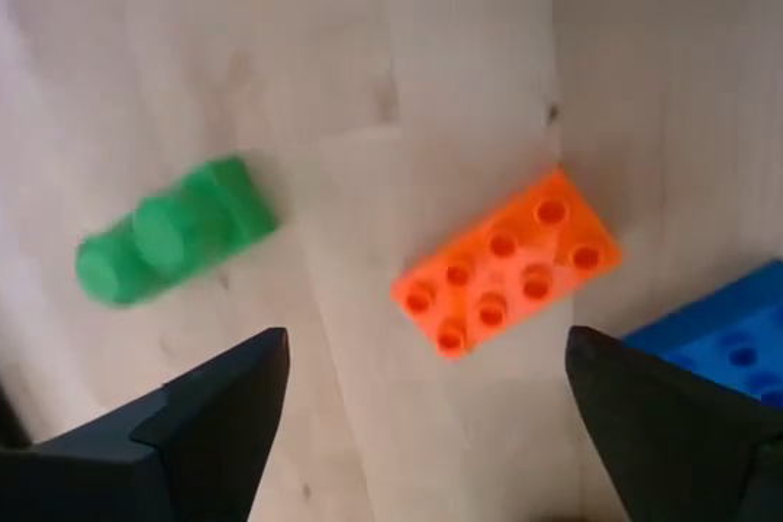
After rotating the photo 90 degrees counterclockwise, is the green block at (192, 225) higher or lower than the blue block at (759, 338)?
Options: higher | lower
lower
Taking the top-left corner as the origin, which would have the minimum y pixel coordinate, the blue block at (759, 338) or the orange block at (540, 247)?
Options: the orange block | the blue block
the orange block
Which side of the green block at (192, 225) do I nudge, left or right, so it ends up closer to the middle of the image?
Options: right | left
left
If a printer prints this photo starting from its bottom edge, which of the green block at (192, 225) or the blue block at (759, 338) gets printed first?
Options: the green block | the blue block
the blue block
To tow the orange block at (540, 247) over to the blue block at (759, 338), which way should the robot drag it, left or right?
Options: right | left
right
